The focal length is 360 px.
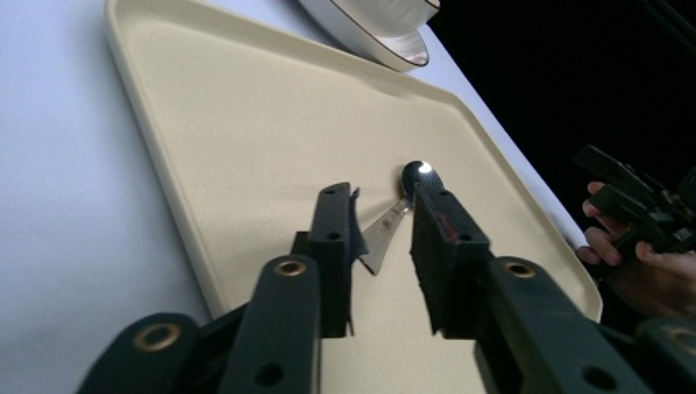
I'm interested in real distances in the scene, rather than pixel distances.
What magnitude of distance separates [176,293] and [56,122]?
0.066m

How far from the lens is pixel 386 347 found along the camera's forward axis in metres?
0.148

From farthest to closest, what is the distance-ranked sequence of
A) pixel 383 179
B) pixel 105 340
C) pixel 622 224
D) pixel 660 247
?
1. pixel 622 224
2. pixel 660 247
3. pixel 383 179
4. pixel 105 340

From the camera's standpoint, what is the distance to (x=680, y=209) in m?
0.348

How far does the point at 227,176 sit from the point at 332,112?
103mm

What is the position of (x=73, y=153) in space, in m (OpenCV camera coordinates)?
(-0.085, -0.014, 0.109)

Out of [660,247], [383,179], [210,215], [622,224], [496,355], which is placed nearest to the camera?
[496,355]

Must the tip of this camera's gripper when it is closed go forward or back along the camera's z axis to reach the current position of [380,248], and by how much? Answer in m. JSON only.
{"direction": "forward", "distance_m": 0.064}

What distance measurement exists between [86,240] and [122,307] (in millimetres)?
22

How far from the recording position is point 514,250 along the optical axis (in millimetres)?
305

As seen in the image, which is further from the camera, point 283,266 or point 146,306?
point 146,306

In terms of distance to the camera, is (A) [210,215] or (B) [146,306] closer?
(B) [146,306]

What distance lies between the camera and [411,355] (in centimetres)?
15.5

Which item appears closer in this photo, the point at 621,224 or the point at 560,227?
the point at 621,224

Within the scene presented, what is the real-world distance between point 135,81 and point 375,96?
0.634 feet

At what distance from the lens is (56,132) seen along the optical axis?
0.109 metres

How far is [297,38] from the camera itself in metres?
0.222

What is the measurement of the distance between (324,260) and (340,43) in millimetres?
269

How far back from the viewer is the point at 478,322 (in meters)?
0.074

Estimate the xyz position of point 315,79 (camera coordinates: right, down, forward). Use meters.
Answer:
(-0.021, -0.077, 0.234)

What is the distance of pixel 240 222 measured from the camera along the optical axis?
13.2 centimetres

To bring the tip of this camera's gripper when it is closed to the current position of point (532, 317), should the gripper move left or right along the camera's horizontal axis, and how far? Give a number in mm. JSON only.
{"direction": "right", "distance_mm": 20}

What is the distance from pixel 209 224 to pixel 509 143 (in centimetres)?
52.6

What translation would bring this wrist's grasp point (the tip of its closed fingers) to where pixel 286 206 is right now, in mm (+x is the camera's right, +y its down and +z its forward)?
(-36, -4, 40)

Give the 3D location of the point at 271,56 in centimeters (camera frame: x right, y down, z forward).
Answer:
(-4.6, -8.4, 21.2)

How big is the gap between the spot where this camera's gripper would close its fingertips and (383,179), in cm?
11.0

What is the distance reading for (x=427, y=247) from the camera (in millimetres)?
87
